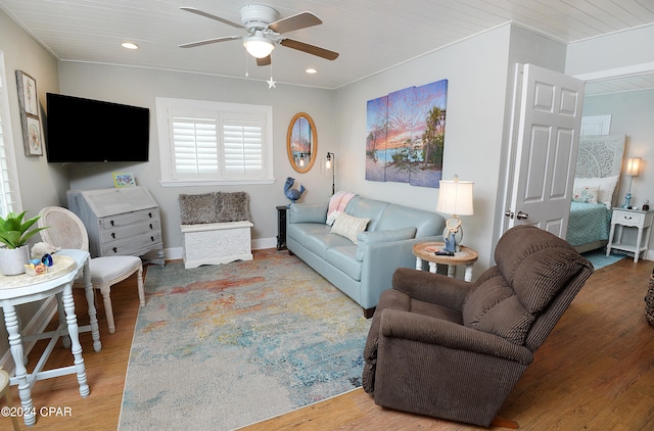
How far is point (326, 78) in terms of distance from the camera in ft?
14.7

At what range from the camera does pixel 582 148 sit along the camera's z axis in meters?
5.47

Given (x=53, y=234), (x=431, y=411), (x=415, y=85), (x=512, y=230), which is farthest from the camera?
(x=415, y=85)

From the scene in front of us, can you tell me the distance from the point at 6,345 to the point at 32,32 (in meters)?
2.58

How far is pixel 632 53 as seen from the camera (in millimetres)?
2689

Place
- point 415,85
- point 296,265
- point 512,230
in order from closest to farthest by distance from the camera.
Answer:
point 512,230 < point 415,85 < point 296,265

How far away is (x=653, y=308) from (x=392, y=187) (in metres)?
2.60

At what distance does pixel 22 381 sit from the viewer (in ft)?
5.65

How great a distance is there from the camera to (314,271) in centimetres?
403

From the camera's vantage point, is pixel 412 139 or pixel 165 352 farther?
pixel 412 139

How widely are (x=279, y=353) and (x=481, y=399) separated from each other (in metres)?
1.33

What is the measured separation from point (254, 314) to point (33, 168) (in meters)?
2.29

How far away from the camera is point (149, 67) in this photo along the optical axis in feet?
13.2

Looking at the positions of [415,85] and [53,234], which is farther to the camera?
[415,85]

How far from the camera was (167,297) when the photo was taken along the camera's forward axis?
327 cm

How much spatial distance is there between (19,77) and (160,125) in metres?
1.65

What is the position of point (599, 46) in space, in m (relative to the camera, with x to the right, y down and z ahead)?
(2.39, -1.49, 2.88)

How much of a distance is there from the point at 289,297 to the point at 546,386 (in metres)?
2.15

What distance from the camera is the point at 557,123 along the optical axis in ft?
9.38

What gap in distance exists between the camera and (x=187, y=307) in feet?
10.0

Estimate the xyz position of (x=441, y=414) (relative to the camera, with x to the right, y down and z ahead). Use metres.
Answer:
(0.60, 1.04, 1.71)

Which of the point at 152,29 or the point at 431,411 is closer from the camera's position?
the point at 431,411

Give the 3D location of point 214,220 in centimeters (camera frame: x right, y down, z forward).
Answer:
(-155, 6, 449)
